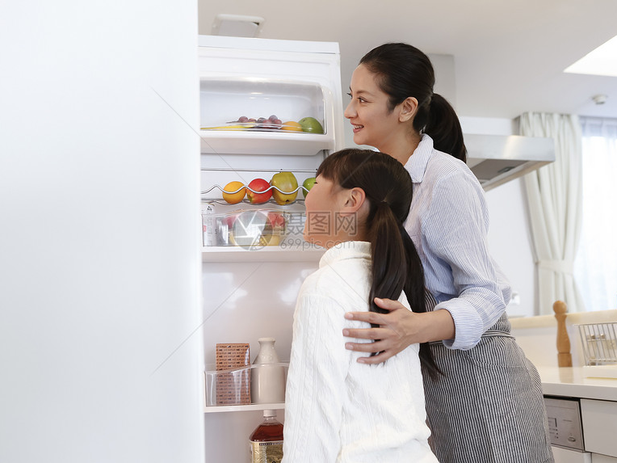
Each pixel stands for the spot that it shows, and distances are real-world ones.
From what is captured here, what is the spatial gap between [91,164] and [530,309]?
3577mm

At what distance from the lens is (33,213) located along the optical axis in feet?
0.73

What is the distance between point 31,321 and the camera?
0.72 feet

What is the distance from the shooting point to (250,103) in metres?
1.56

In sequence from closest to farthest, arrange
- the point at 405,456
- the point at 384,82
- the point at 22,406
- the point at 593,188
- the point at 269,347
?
the point at 22,406
the point at 405,456
the point at 384,82
the point at 269,347
the point at 593,188

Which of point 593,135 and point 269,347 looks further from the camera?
point 593,135

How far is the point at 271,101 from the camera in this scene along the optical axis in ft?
5.16

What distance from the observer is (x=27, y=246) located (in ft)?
0.72

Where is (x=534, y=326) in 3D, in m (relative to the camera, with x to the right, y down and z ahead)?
(0.91, 0.39, 2.32)

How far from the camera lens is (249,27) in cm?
235

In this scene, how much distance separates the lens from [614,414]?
3.90ft

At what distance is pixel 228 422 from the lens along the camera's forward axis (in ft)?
4.58

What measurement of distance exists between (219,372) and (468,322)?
67cm

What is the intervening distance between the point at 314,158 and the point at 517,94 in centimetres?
220

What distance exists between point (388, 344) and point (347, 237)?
22 cm

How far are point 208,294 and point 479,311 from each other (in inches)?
32.1

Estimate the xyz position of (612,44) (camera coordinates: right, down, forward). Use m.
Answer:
(1.62, -1.00, 3.06)

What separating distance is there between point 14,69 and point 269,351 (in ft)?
3.79

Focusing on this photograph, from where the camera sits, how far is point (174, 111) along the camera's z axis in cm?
24

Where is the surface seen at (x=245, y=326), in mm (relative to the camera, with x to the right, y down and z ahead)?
(-162, 246, 1460)

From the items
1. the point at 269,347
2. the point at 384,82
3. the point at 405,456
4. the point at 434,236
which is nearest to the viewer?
the point at 405,456

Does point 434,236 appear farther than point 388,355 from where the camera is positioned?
Yes

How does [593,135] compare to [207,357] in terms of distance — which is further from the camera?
[593,135]
